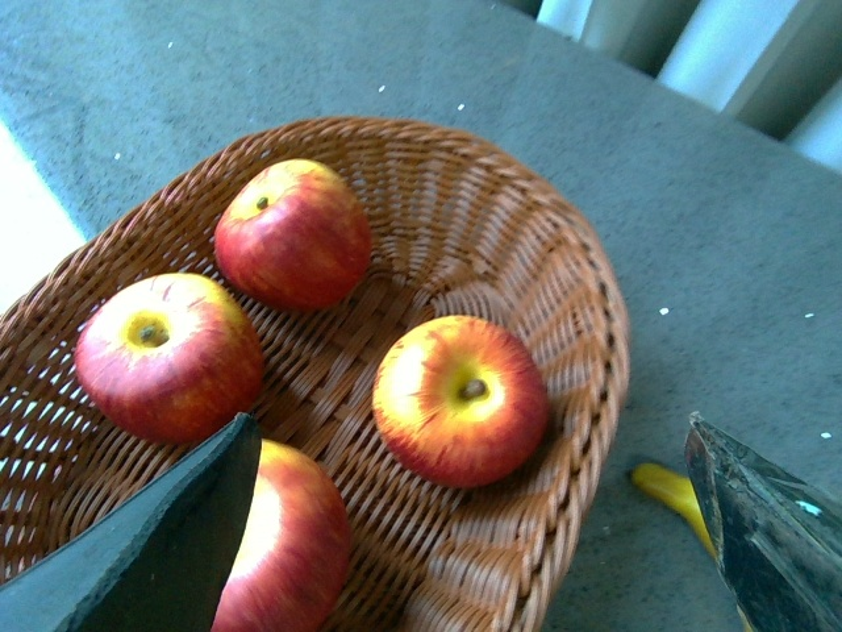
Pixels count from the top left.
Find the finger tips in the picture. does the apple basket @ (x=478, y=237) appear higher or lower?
higher

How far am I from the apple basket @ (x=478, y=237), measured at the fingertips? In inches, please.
9

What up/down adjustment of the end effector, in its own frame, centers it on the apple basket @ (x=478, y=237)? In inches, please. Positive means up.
-2

